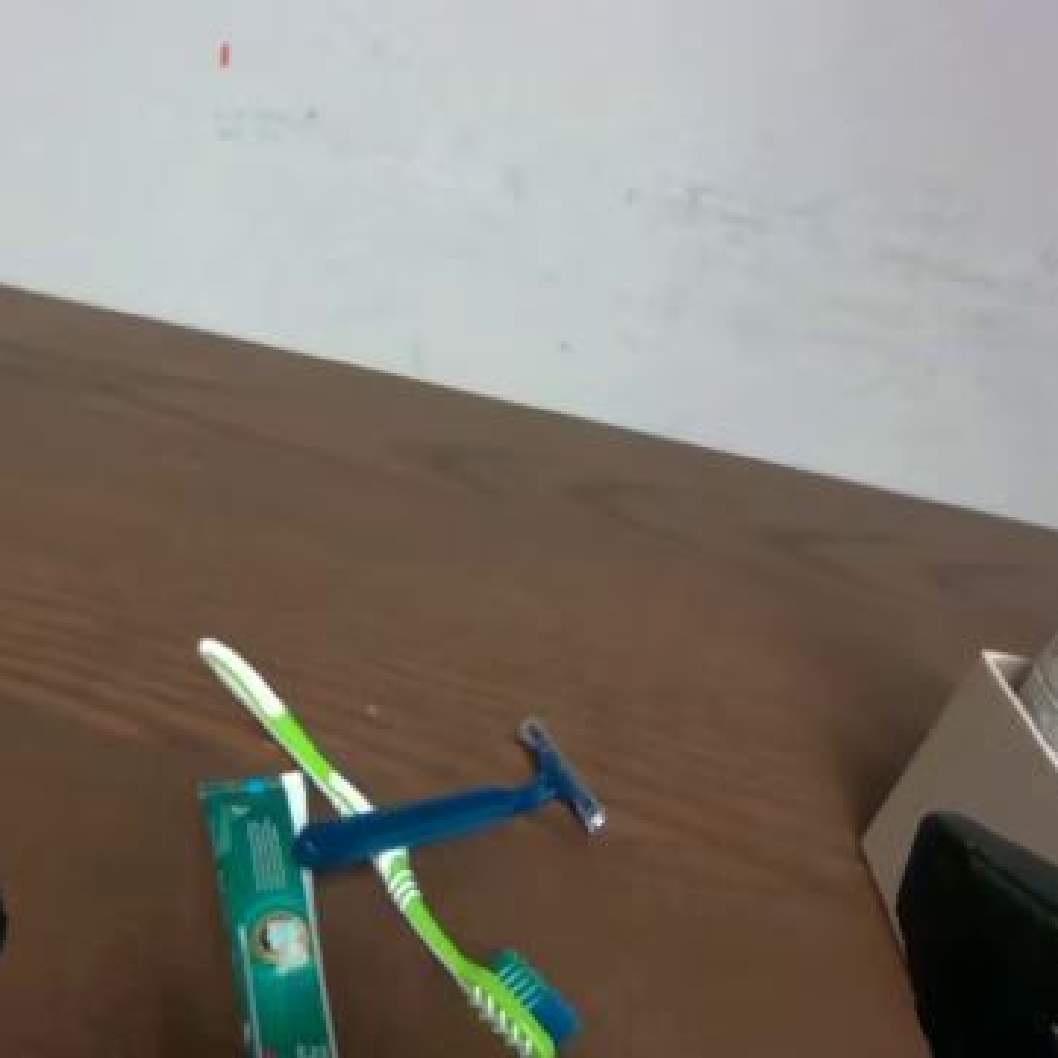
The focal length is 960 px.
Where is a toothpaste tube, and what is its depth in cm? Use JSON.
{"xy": [254, 806], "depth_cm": 29.8}
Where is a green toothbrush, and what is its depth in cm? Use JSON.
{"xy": [501, 988], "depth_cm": 26.5}
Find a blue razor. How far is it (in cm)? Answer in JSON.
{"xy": [339, 841], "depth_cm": 28.7}
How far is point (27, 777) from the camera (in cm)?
30.6
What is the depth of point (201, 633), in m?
0.38
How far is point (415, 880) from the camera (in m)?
0.30
